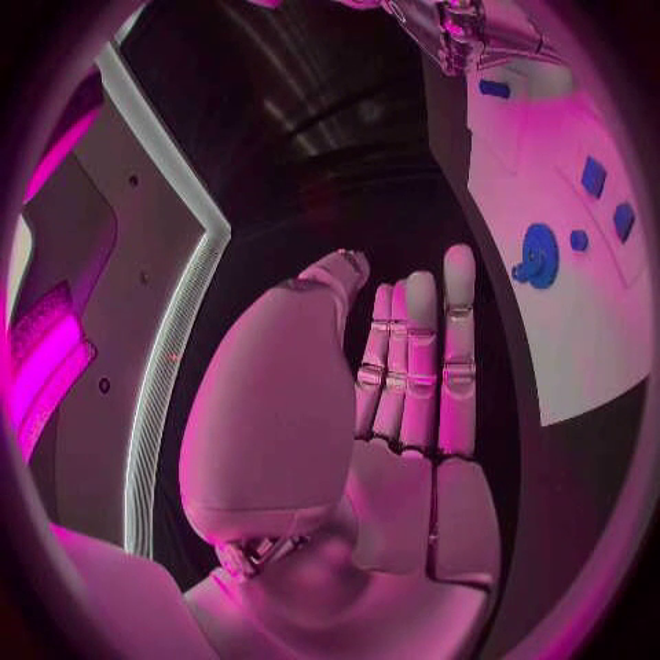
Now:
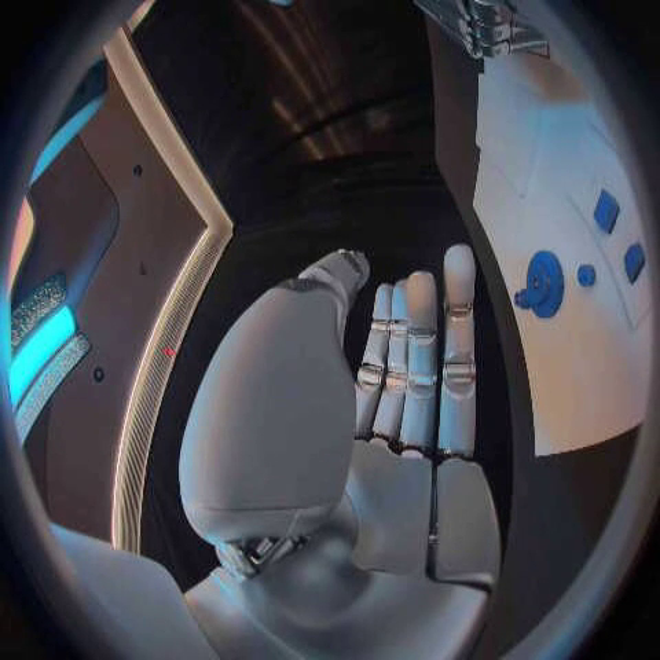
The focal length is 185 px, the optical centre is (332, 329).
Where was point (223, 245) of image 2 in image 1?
[222, 248]
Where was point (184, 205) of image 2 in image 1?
[182, 211]
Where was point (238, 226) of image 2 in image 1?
[236, 227]
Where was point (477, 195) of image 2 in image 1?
[471, 179]
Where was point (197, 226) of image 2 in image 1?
[195, 230]
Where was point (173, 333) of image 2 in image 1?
[176, 338]
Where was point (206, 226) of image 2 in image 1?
[204, 229]
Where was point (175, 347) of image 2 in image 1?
[179, 351]
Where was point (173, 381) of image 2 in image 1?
[178, 386]
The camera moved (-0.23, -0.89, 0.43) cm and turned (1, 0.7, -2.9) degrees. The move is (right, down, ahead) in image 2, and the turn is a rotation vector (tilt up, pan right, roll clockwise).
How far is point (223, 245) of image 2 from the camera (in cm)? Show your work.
Same point in image 1: (222, 248)
Lens distortion: too large to triangulate
Depth by eye ≈ 135.9 cm
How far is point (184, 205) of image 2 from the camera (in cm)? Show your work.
Same point in image 1: (182, 211)
Lens distortion: too large to triangulate
Depth by eye ≈ 105.2 cm
